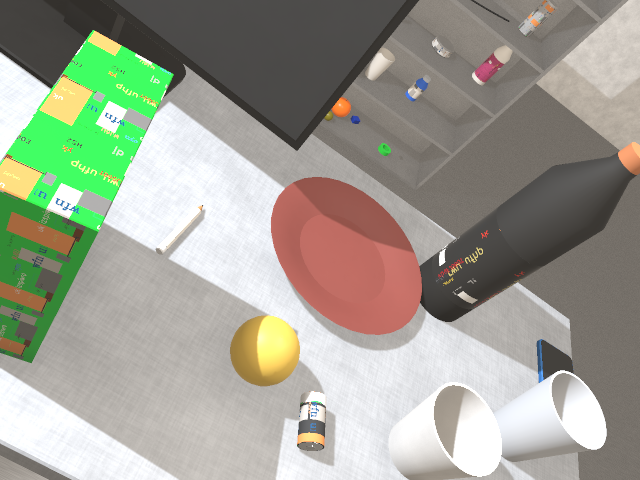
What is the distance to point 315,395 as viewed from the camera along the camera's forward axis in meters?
0.566

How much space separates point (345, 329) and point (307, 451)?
15.5 centimetres

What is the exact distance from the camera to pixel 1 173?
0.313m

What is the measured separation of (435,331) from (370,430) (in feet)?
0.617

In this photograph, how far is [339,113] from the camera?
2.337m

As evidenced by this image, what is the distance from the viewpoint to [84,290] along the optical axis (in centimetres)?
52.1

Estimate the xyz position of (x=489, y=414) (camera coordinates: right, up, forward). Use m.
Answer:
(0.176, -0.181, 0.598)

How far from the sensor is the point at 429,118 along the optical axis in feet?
7.589

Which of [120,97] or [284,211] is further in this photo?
[284,211]

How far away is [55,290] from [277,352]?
0.684 ft

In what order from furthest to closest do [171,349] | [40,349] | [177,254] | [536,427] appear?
[536,427] > [177,254] > [171,349] > [40,349]

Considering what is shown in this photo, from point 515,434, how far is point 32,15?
2.388 ft

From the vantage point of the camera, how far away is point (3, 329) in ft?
1.399

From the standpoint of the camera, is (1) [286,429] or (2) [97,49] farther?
(1) [286,429]

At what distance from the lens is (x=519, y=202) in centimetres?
64.9

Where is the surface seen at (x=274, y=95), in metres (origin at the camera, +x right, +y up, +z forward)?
(-0.050, 0.158, 0.631)

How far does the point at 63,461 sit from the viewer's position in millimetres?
441
